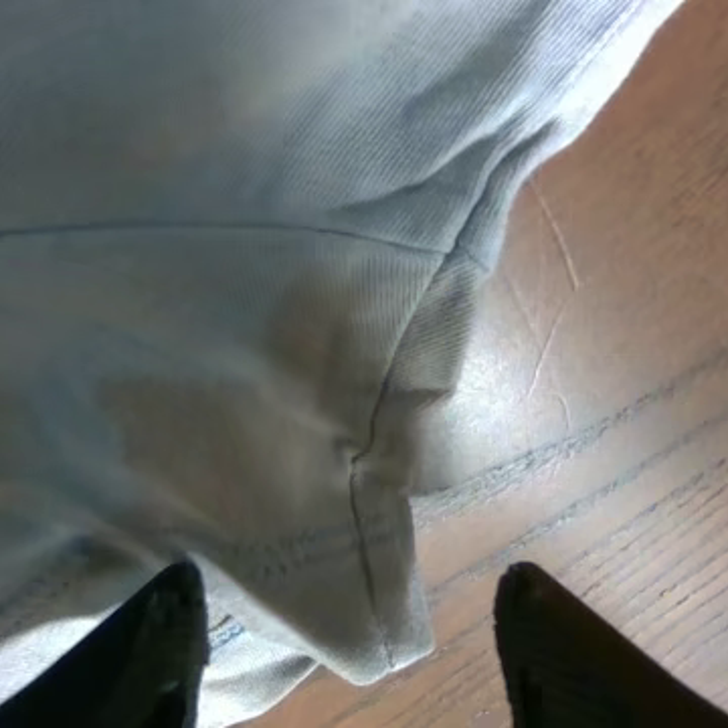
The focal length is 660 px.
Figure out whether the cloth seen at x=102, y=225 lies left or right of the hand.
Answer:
left
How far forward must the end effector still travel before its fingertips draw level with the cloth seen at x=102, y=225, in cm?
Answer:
0.6
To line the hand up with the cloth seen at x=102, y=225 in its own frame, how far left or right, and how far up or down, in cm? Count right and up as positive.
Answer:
(-2.9, 5.3)
